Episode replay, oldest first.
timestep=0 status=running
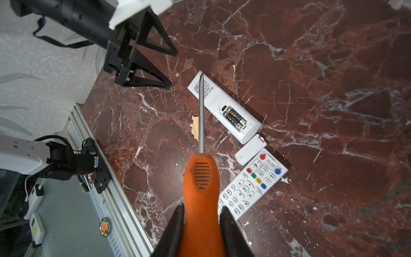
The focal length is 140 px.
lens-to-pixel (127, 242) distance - 384mm
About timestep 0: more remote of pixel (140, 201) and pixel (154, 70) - pixel (140, 201)
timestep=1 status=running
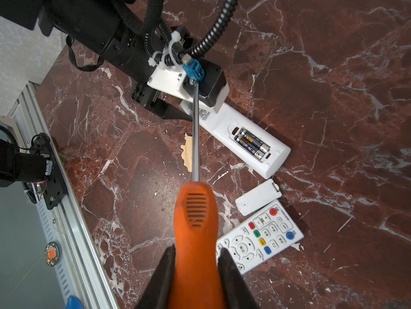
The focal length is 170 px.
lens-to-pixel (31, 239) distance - 416mm
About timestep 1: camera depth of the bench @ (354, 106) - 228mm
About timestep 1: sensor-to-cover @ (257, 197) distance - 244mm
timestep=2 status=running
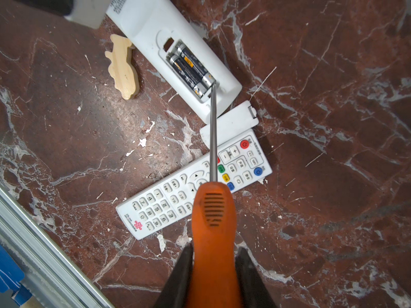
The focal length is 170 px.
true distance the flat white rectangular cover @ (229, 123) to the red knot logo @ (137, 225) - 155mm
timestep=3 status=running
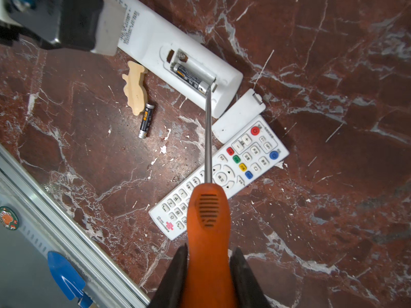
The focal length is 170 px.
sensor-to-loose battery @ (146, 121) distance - 215mm
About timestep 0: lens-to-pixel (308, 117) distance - 240mm
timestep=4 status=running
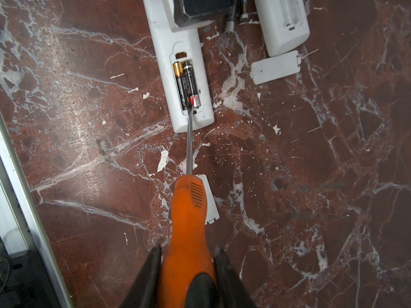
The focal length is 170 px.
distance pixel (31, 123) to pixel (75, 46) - 89mm
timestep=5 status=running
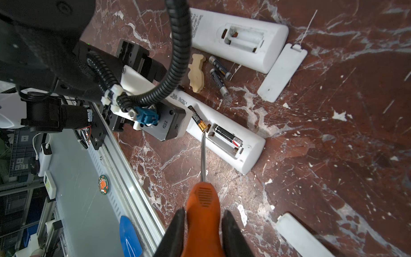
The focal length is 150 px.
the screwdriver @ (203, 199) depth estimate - 85mm
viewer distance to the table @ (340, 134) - 158mm
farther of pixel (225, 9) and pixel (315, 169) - pixel (225, 9)
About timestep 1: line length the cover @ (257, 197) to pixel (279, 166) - 50mm
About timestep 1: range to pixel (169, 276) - 71mm
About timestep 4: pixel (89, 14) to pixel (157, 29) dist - 72mm
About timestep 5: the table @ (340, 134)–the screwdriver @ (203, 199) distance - 160mm
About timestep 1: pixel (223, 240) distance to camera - 241mm
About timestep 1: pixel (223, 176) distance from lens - 271mm
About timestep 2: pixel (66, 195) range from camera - 248mm
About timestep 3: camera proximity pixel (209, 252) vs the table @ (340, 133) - pixel (209, 252)
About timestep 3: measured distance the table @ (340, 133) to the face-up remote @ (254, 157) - 87mm
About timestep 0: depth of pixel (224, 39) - 335mm
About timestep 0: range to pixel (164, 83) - 259mm
